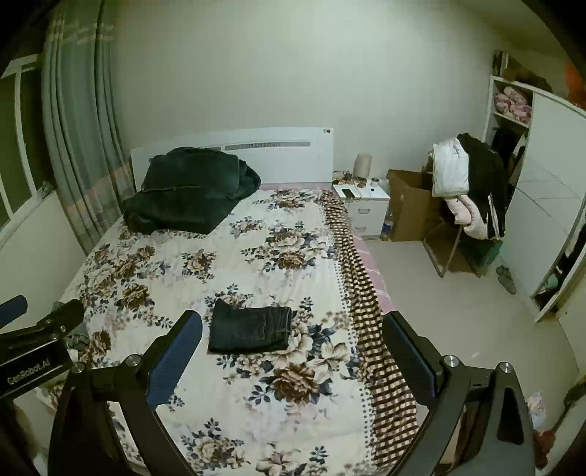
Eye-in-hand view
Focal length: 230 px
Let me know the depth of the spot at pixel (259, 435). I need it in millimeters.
Close to 515 mm.
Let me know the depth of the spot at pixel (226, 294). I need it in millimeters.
Close to 955 mm.
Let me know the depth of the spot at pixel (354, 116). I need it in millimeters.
Close to 1700 mm.
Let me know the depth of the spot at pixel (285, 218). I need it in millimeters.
Close to 1442 mm.
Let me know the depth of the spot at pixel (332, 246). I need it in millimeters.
Close to 1214 mm.
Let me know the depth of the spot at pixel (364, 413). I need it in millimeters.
Close to 549 mm.
